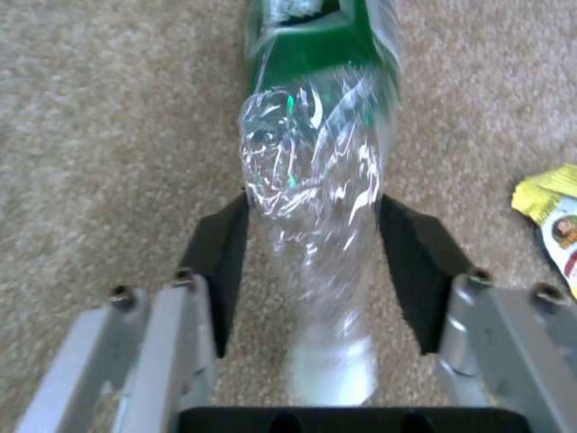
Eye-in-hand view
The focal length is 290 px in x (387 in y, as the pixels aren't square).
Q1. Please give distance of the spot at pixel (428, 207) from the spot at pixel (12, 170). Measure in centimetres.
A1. 20.3 centimetres

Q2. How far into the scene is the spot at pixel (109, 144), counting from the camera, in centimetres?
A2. 13.8 centimetres

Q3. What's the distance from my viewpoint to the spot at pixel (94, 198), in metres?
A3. 0.133 metres

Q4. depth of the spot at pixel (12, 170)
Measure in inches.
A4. 5.1 inches

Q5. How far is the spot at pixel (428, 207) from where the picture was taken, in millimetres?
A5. 161 millimetres

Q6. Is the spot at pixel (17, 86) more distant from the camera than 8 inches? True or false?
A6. False

